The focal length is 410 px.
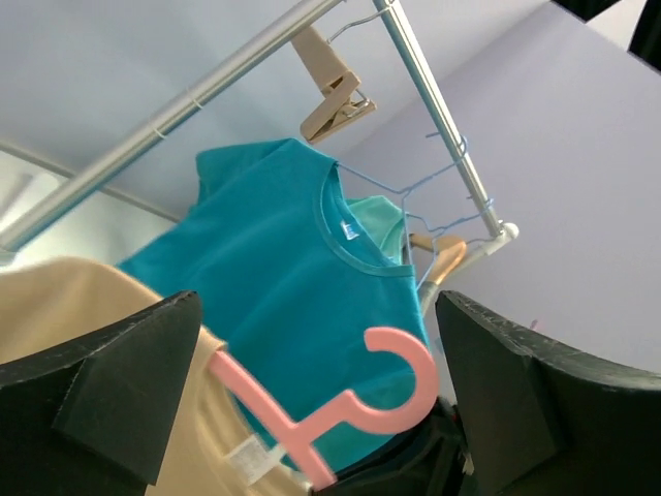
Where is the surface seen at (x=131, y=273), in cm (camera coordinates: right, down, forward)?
(-28.7, 2.7, 57.1)

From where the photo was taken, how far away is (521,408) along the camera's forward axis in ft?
0.283

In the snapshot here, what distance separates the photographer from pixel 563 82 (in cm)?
79.8

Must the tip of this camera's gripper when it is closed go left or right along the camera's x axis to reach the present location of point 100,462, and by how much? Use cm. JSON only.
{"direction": "left", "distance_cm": 4.5}

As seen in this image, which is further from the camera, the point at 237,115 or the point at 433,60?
the point at 433,60

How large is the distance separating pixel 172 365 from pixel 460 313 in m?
0.091

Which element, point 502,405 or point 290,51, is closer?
point 502,405

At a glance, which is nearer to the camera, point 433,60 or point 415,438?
point 415,438

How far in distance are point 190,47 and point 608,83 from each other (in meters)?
0.754

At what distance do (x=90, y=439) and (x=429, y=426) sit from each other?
24.5cm

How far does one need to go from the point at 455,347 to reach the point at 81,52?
0.639 m

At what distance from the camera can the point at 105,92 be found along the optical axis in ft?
1.969

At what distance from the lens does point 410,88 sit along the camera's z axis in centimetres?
91.5

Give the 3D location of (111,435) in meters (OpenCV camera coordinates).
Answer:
(-0.051, 0.041, 0.091)

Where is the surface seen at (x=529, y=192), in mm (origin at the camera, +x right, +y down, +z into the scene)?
(376, -118, 772)

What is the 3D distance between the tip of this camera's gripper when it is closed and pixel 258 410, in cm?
18.5

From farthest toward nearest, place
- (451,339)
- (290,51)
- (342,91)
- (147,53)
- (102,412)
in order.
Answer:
(290,51) → (147,53) → (342,91) → (451,339) → (102,412)

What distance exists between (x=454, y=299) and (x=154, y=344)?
0.307 feet

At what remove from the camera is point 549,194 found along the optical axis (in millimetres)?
753

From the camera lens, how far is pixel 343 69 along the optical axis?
0.313m

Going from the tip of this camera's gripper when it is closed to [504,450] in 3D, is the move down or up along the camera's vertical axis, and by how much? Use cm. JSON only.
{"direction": "down", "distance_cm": 3.0}

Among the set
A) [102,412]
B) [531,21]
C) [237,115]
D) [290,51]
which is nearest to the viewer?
[102,412]

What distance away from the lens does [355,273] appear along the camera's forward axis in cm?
50.0

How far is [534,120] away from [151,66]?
707 millimetres

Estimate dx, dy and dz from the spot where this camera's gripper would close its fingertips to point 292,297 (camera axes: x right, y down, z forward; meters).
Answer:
(-0.046, 0.039, 0.371)

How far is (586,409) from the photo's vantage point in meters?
0.064

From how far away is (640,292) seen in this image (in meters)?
0.650
